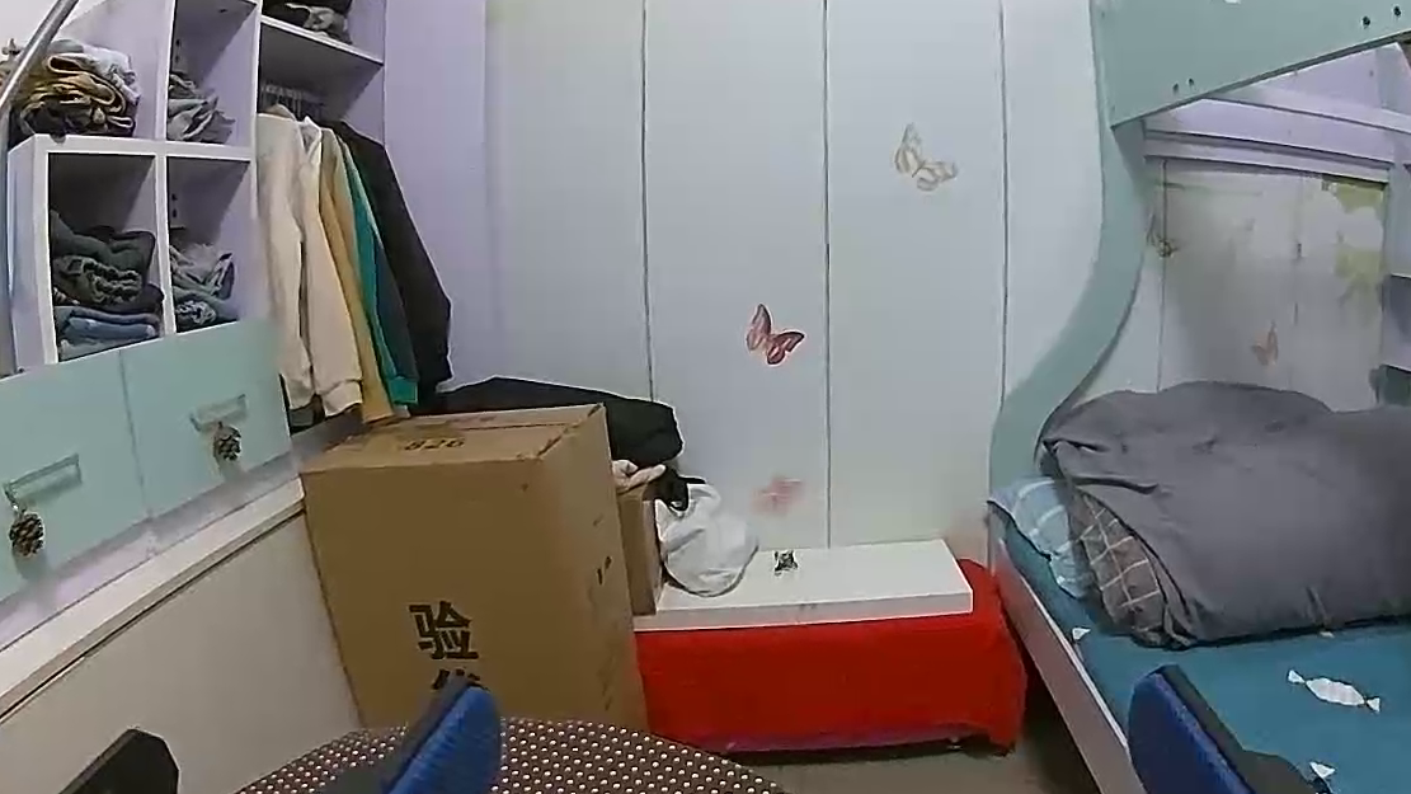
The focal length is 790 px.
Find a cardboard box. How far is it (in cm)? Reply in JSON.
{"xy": [636, 508], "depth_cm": 149.9}
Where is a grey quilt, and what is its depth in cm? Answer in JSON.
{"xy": [1271, 515], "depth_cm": 117.4}
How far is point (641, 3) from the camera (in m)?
1.52
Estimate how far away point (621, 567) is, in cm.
140.0
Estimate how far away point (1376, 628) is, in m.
1.15
